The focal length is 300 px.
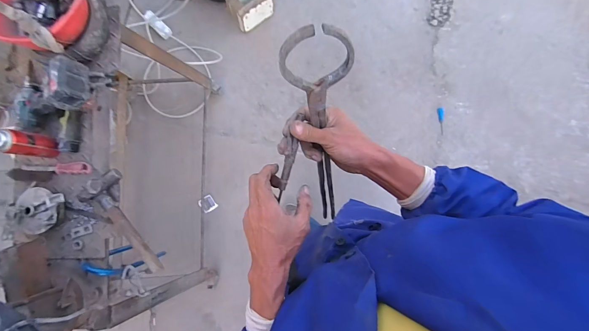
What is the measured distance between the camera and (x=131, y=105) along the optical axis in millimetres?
1697

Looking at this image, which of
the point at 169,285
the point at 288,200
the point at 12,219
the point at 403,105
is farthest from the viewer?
the point at 403,105

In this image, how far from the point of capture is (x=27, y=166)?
855mm

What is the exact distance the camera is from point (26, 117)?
2.745 ft

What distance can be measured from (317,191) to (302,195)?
112.6 centimetres

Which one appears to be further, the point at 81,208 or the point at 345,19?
the point at 345,19

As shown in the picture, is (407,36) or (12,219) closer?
(12,219)

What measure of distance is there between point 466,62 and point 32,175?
2.197m

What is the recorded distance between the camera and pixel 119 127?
1517 mm

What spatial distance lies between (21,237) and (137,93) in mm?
1042

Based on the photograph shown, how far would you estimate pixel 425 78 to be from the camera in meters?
1.827

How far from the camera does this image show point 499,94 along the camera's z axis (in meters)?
1.831

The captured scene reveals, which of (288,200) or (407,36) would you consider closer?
(288,200)

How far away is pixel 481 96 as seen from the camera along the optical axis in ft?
5.965

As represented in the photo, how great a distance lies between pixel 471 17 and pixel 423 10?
1.019ft

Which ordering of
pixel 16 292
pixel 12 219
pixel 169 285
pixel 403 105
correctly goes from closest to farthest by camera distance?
pixel 16 292
pixel 12 219
pixel 169 285
pixel 403 105

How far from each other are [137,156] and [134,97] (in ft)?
1.108

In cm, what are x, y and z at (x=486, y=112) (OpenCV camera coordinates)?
(116.9, -31.9, 181.2)

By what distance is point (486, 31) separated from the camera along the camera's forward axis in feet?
6.284

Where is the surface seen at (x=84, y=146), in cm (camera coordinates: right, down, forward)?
(-62.5, -5.5, 87.5)

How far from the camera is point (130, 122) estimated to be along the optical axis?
167.8cm

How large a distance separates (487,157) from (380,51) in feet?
3.052

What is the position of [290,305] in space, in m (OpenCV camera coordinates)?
(-0.005, 0.190, 0.394)
